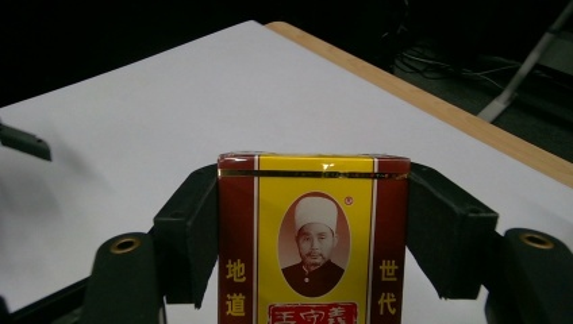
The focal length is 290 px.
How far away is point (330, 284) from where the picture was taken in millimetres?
87

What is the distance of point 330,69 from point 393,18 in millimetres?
1375

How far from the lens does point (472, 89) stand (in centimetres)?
157.0

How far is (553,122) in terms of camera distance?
1.417 meters

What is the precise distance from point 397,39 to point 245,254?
183.7 cm

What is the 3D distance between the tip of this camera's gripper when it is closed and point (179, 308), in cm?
18.3

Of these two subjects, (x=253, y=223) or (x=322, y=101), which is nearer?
(x=253, y=223)

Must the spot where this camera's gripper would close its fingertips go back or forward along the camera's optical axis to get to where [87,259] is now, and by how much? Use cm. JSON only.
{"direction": "forward", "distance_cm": 13.8}

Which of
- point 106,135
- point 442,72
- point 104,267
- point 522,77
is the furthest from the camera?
point 442,72

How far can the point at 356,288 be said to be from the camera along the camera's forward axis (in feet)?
0.287

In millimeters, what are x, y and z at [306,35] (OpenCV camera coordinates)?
(38, -240, 557)

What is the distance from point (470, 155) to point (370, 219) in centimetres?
32.3

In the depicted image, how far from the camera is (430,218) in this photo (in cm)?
7.7

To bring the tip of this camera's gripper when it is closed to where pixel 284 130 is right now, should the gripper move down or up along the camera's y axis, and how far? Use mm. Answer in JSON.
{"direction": "up", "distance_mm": 45}

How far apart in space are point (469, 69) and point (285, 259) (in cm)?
196.4

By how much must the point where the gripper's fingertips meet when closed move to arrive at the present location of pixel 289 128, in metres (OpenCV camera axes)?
(-0.004, -0.047, 0.250)

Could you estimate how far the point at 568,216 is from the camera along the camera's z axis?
0.972ft

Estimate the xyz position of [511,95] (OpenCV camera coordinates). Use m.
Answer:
(1.096, -0.324, 1.416)

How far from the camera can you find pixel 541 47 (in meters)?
1.226

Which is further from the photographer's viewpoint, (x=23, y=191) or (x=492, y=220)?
(x=23, y=191)

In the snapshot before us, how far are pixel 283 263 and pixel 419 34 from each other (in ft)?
6.918

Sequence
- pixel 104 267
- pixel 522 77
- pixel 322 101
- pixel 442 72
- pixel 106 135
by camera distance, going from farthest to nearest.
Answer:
1. pixel 442 72
2. pixel 522 77
3. pixel 322 101
4. pixel 106 135
5. pixel 104 267

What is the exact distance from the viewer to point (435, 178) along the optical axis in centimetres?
8.4

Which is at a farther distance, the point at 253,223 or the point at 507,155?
the point at 507,155

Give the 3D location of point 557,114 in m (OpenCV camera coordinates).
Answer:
(1.356, -0.238, 1.459)

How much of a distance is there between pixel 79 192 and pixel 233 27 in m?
0.376

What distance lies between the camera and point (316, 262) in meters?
0.086
